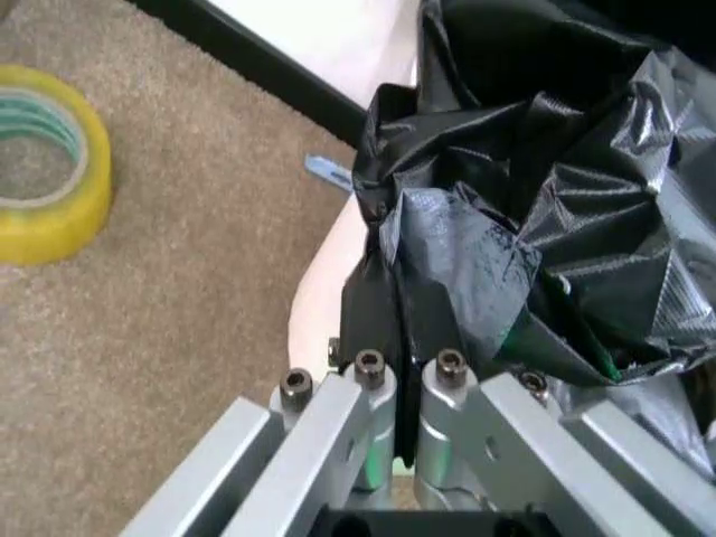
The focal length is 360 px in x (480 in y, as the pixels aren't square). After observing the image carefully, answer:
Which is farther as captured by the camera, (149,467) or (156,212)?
(156,212)

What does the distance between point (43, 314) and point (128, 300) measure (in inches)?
2.38

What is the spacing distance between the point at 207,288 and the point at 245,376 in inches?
3.16

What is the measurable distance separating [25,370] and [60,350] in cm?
2.3

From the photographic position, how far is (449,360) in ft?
0.300

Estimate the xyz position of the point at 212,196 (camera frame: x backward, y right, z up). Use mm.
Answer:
(-413, -166, 65)

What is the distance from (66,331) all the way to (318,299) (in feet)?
0.696

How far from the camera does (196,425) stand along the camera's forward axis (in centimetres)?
33.0

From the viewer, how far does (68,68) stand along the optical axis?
0.366 metres

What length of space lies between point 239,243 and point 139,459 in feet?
0.617

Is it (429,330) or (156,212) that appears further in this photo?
(156,212)

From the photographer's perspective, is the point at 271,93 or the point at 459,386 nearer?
the point at 459,386

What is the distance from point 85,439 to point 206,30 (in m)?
0.359

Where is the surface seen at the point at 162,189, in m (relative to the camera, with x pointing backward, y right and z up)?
(-0.384, -0.207, 0.066)

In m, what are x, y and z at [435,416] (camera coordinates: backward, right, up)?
(-0.088, 0.019, -0.026)

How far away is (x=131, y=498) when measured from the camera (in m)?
0.290

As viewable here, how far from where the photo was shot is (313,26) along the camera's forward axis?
0.433 m

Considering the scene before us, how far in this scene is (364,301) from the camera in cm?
11.3

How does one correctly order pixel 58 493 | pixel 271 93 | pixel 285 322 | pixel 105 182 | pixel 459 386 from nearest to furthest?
pixel 459 386 → pixel 58 493 → pixel 105 182 → pixel 285 322 → pixel 271 93

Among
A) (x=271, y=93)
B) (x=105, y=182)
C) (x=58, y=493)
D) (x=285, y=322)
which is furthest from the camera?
(x=271, y=93)

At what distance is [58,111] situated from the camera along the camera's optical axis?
31.3cm

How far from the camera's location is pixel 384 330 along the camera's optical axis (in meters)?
0.104

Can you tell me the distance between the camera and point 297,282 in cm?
44.1
